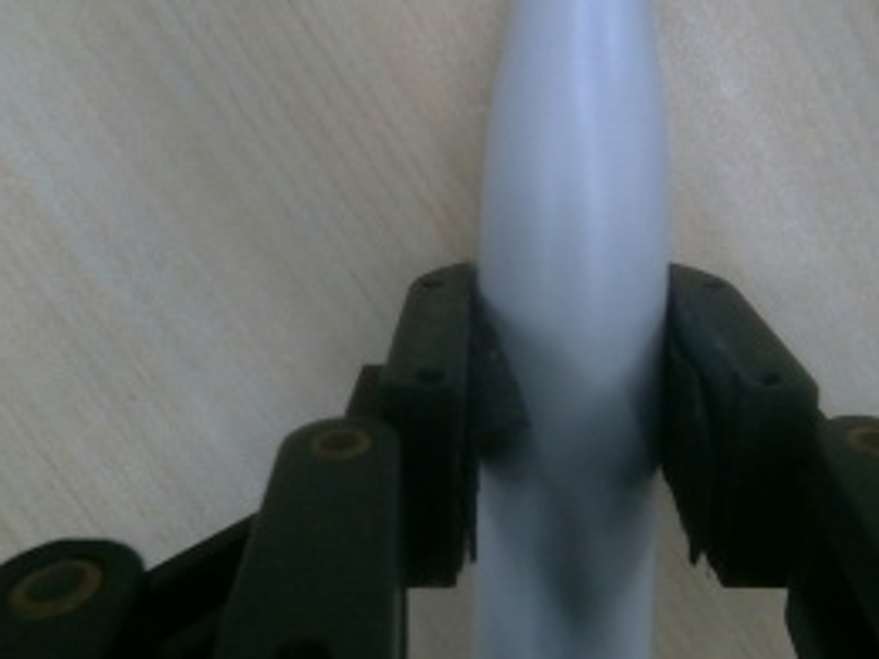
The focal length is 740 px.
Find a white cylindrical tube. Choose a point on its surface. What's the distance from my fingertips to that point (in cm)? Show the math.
Where the fingertips would meet: pixel (553, 316), depth ≈ 11.2 cm
White cylindrical tube: pixel (573, 251), depth ≈ 7.9 cm
Forward = object depth - fingertip depth = 7.9 - 11.2 = -3.3 cm
Right of the fingertips ≈ -0.1 cm
Down from the fingertips ≈ -0.9 cm
Total distance = √(forward² + right² + down²) = √((-3.3)² + (-0.1)² + (-0.9)²) = 3.4 cm
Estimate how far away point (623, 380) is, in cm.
8.1
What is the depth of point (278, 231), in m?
0.111
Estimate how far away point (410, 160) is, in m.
0.109
